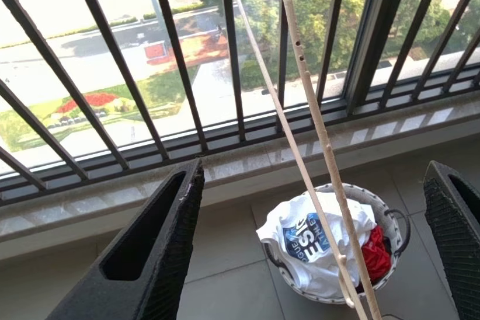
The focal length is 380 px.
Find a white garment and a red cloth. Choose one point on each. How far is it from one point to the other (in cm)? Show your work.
White garment: pixel (292, 233), depth ≈ 108.6 cm
Red cloth: pixel (372, 250), depth ≈ 107.2 cm
Gap across the image ≈ 22.9 cm
Depth gap = 108.6 - 107.2 = 1.4 cm
Straight-line distance = sqrt(gap across the image^2 + depth gap^2) = sqrt(22.9^2 + 1.4^2) = 22.9 cm
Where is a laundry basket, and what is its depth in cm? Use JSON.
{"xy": [388, 228], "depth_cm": 116.1}
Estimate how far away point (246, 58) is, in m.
0.976
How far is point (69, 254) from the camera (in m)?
1.385
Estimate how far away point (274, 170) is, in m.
1.304
